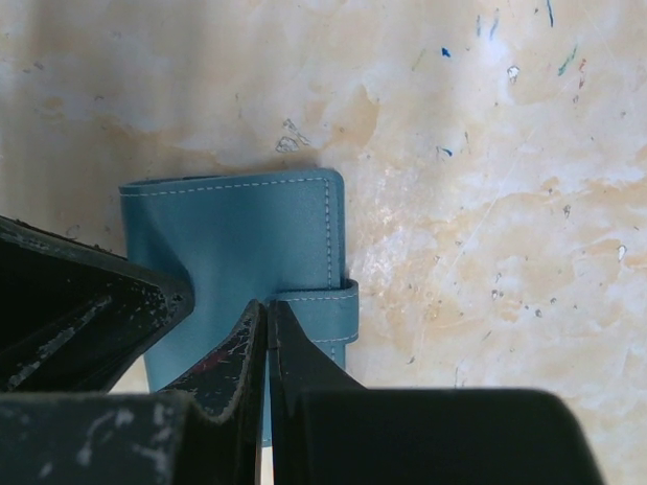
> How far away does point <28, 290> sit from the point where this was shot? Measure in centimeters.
Roughly 9.8 cm from the viewpoint.
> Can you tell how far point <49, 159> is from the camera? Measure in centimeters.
It's 15.4 cm away.
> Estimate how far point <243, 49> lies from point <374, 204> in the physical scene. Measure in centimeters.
7.3 cm
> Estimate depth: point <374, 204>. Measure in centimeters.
About 17.3 cm from the camera.
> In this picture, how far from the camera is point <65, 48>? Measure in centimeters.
Looks like 14.6 cm.
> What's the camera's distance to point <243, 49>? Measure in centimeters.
The camera is 15.4 cm from point <243, 49>.
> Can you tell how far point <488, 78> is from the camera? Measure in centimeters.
Roughly 16.7 cm from the viewpoint.
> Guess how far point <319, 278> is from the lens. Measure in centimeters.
That's 16.2 cm.
